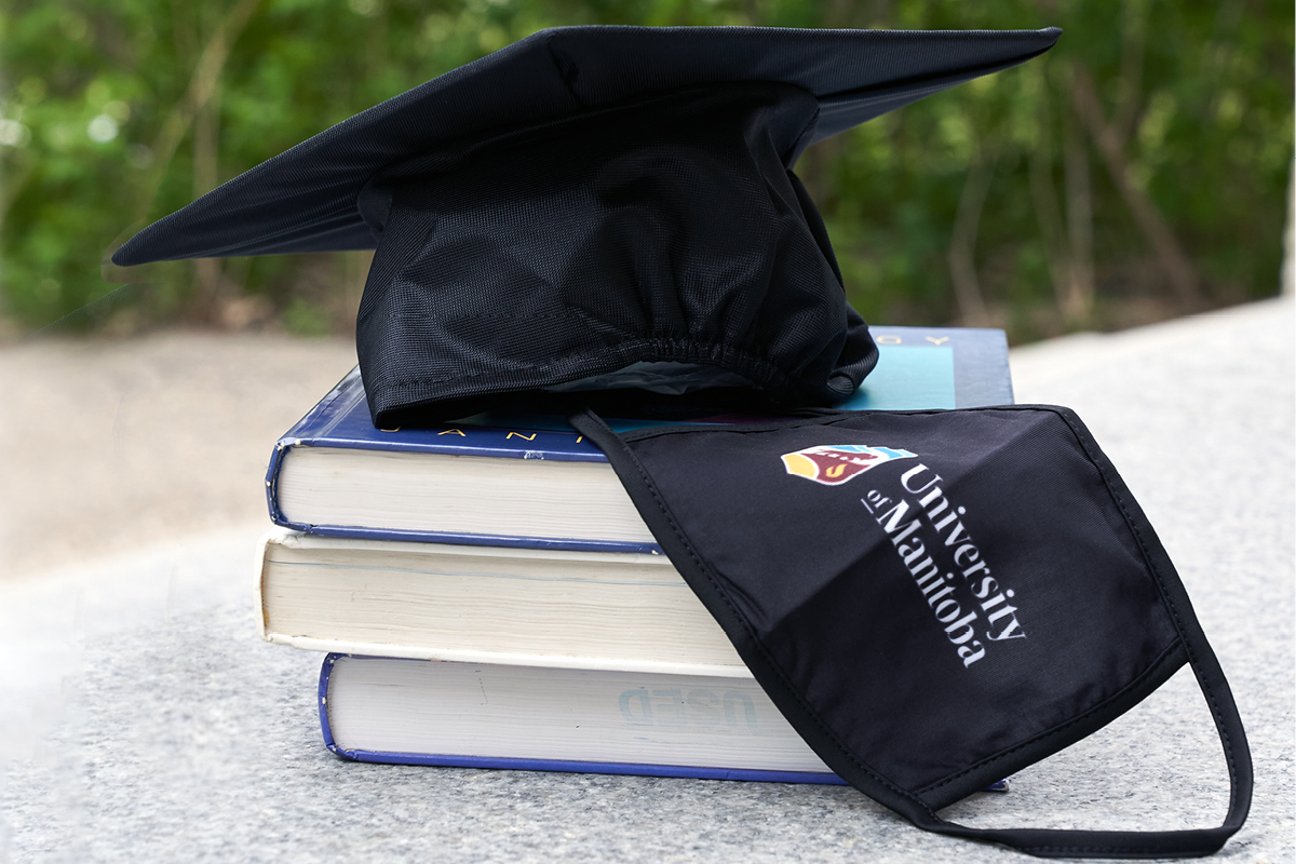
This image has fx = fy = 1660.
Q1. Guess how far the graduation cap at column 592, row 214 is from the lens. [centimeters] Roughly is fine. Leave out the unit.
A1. 56

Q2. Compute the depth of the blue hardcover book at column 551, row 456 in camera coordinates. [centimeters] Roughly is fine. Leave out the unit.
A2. 52

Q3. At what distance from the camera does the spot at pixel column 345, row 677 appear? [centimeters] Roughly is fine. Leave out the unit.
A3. 57

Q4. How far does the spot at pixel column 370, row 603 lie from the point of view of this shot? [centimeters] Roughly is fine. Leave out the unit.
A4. 55

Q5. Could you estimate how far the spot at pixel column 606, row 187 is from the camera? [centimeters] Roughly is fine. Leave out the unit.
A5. 57

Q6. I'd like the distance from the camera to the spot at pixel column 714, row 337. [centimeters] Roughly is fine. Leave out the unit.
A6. 57

